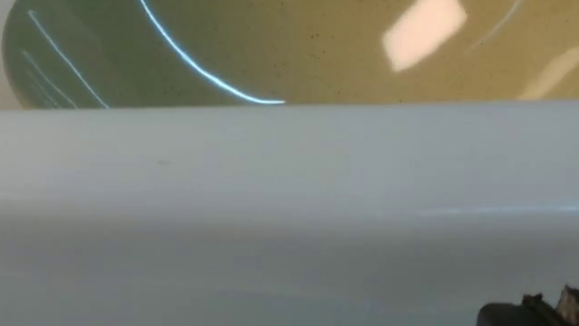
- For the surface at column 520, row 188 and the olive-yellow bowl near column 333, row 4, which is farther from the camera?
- the olive-yellow bowl near column 333, row 4
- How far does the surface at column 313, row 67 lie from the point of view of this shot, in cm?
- approximately 37cm
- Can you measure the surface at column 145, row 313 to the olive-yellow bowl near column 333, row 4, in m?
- approximately 0.24m
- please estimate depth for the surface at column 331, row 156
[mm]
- approximately 136mm
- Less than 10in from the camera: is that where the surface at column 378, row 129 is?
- yes
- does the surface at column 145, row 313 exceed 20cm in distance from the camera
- no
